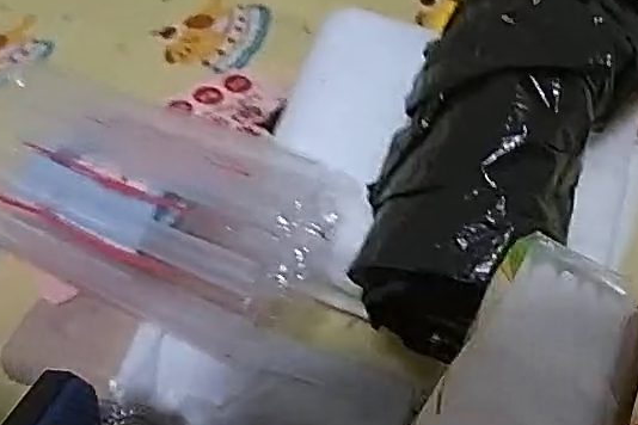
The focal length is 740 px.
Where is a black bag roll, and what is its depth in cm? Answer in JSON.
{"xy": [557, 36], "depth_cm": 13.2}
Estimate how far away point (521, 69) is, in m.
0.131
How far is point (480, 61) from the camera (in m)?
0.136
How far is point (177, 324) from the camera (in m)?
0.144
